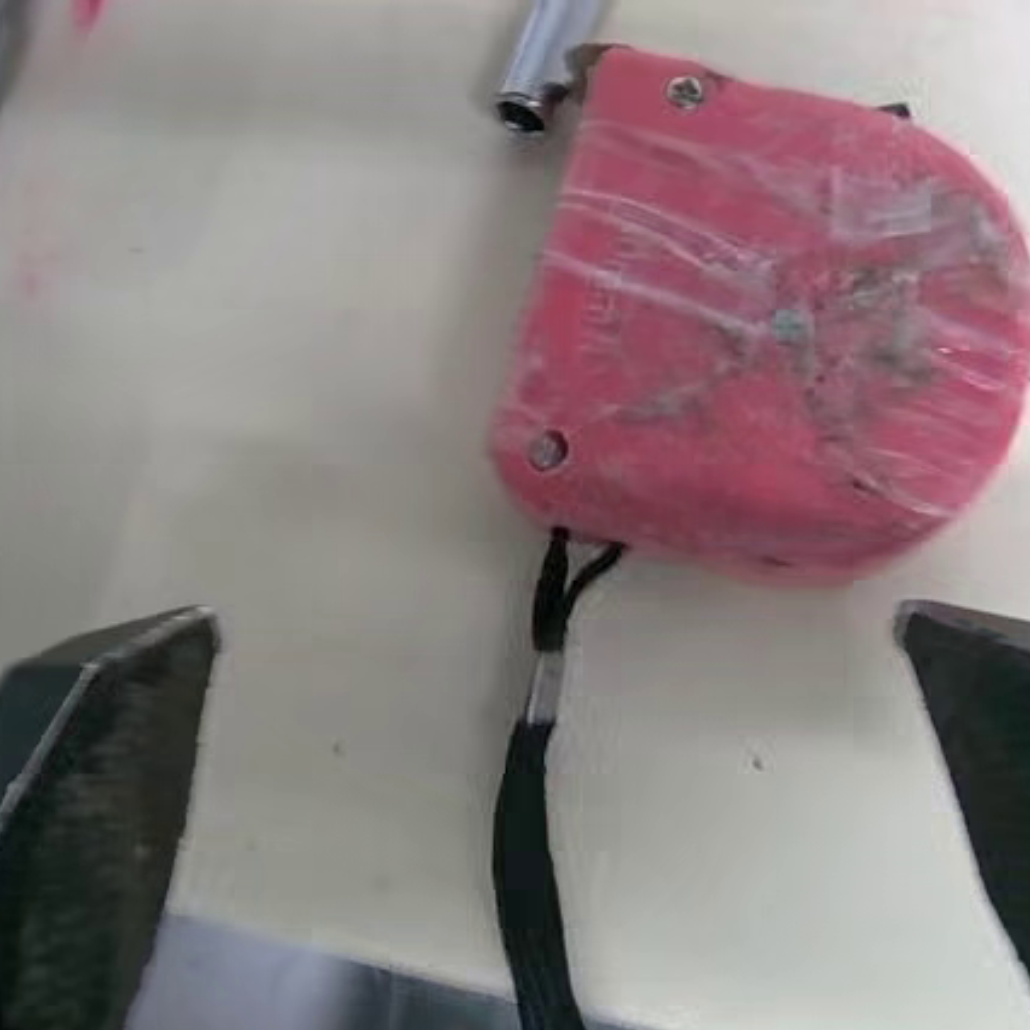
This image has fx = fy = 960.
<question>What's the z-distance of the tape measure from the camera (inches)?</question>
<answer>Around 4 inches.</answer>
<question>The tape measure less wide than 1 inch?</question>
<answer>No.</answer>
